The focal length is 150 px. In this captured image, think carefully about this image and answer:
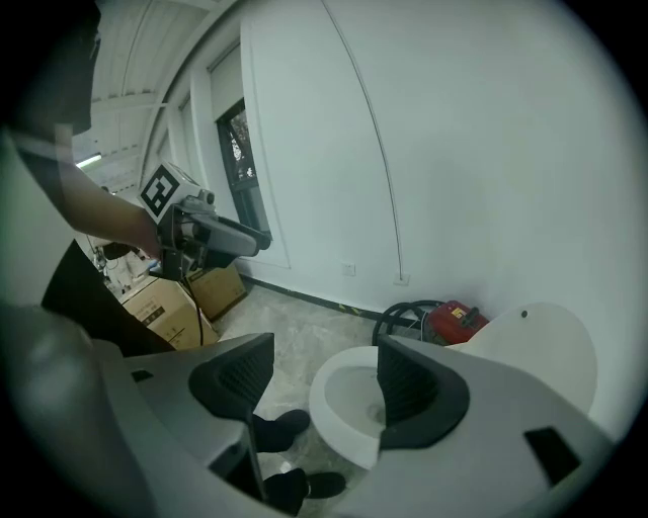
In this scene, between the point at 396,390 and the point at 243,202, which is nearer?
the point at 396,390

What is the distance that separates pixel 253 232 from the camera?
0.24 metres

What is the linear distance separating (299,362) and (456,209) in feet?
4.04

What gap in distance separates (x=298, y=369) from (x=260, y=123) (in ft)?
5.28

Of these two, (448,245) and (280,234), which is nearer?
(448,245)

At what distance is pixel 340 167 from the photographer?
2.371 feet

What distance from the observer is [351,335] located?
3.326ft

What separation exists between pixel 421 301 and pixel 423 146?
0.86m

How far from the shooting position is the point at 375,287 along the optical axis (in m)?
0.97

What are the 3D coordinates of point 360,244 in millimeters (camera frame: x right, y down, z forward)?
(214, -91, 881)

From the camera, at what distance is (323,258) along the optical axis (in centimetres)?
105.5

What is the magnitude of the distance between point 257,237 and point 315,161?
28.74 inches

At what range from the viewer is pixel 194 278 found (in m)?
1.03

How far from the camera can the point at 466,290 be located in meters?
0.69

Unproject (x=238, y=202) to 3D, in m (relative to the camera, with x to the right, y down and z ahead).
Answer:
(-1.002, -0.665, 1.582)

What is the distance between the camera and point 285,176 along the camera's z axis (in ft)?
2.91

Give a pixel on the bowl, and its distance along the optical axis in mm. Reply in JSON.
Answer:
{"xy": [348, 400], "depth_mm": 445}

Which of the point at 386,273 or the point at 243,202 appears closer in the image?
the point at 386,273
